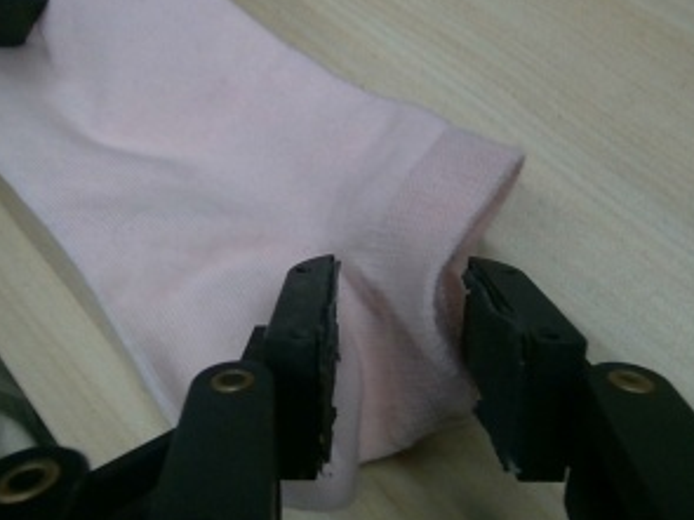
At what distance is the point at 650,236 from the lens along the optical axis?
120 mm

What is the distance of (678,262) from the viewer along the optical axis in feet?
0.386

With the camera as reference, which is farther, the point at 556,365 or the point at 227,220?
the point at 227,220

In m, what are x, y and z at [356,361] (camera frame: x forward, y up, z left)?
(0.104, -0.021, -0.002)

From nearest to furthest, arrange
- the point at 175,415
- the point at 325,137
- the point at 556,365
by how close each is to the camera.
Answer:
1. the point at 556,365
2. the point at 175,415
3. the point at 325,137

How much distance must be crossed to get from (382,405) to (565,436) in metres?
0.041

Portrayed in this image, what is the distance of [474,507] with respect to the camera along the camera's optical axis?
10.8 centimetres

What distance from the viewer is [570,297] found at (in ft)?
0.391

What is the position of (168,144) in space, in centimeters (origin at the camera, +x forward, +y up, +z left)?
(13.5, 3.0, 4.7)

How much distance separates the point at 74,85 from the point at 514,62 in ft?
0.414

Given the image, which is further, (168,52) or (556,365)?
(168,52)

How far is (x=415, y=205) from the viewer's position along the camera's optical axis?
0.114m

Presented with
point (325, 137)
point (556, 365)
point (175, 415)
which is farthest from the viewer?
point (325, 137)

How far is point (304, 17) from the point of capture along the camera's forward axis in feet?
0.517

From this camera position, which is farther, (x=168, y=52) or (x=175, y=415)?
(x=168, y=52)

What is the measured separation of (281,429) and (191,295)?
0.148 ft

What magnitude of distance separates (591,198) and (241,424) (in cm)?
10.4

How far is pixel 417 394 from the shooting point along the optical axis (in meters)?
0.103

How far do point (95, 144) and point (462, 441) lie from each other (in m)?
0.124

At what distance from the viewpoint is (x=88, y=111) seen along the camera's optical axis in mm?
147

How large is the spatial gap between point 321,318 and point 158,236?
0.055 m

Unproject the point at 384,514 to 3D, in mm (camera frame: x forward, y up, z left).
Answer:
(111, -56, -8)

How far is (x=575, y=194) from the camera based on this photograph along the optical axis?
12.7 centimetres
